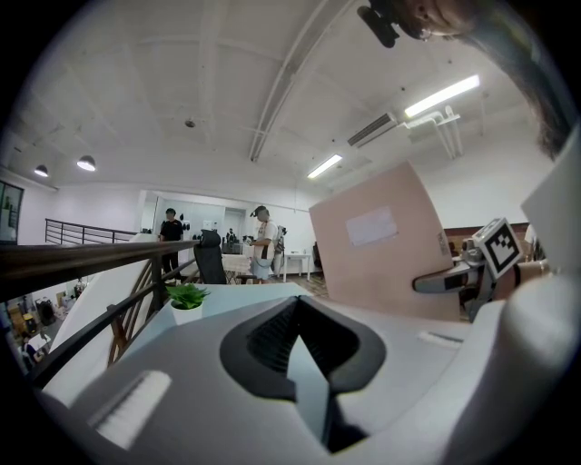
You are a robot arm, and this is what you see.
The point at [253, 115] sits 2264 mm from the camera.
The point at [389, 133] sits 1605 mm from the camera.
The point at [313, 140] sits 2839 mm from the camera.
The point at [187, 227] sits 4293 mm from the camera.
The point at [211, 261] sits 1188 mm from the camera.
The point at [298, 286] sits 968 mm from the camera.
